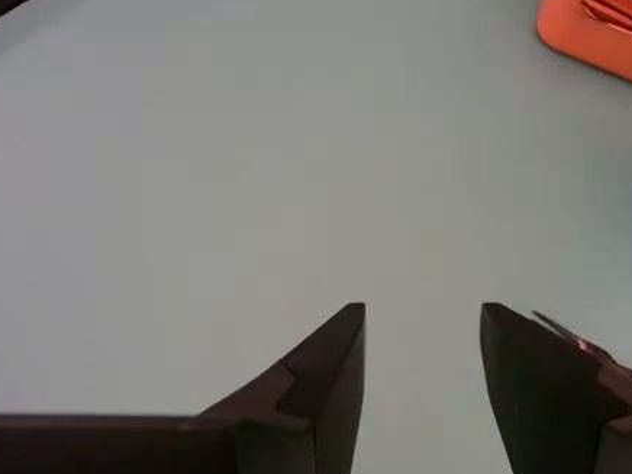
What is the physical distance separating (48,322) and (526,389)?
262 mm

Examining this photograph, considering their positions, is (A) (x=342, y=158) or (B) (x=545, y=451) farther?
(A) (x=342, y=158)

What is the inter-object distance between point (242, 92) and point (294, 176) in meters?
0.085

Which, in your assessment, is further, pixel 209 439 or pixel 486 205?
pixel 486 205

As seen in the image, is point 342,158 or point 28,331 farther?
point 342,158

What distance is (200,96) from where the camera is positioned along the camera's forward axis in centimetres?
35.8

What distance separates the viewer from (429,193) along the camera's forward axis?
1.103 feet

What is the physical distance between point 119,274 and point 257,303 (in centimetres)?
8.0

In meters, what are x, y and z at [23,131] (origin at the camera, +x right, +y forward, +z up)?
(-0.186, 0.327, 0.068)

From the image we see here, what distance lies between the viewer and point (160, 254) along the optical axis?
0.293 m

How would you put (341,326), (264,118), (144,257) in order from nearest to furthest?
1. (341,326)
2. (144,257)
3. (264,118)

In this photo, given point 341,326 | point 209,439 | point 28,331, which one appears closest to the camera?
point 209,439

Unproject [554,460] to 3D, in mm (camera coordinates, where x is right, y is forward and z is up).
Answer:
(36, 66, -34)

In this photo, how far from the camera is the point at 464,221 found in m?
0.327

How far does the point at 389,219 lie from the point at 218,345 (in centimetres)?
13.7

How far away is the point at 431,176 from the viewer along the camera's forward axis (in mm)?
344

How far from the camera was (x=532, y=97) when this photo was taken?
402 millimetres

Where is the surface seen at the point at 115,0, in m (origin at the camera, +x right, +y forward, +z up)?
(-0.159, 0.398, 0.189)

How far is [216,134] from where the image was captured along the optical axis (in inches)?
13.46

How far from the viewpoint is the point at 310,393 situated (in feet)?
0.212

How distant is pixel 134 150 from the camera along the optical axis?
1.077 feet

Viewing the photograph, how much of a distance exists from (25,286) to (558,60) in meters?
0.472

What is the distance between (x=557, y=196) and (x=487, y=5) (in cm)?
24.0
